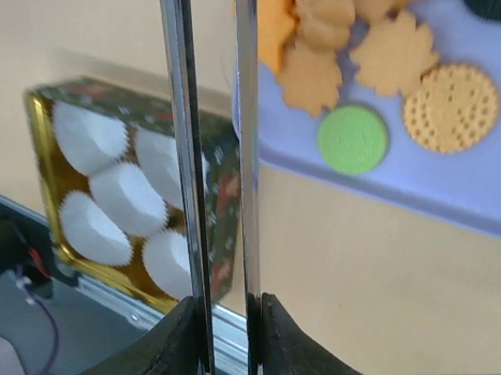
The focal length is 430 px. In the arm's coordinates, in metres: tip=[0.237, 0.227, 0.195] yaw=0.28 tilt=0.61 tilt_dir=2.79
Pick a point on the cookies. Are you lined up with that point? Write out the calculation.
Cookies: pixel (388, 54)
Where the gripper would land, going straight down: (359, 170)
Gap right in the picture ~ 0.010 m
Gap up in the picture ~ 0.068 m
Picture right, in the arm's axes = (cos(yaw), sin(yaw)) = (cos(0.28), sin(0.28)) = (0.961, 0.276)
Picture up, in the arm's axes = (-sin(yaw), cos(yaw)) = (-0.276, 0.961)
Move = gap right * picture right + gap up * picture up = 0.010 * (0.961, 0.276) + 0.068 * (-0.276, 0.961) = (-0.009, 0.068) m
Goal = tip + move = (0.237, 0.227) + (-0.009, 0.068) = (0.228, 0.295) m
Length of the move = sqrt((-0.009)**2 + 0.068**2) = 0.069 m
Lined up (within 0.02 m)? 0.069 >= 0.02, so no
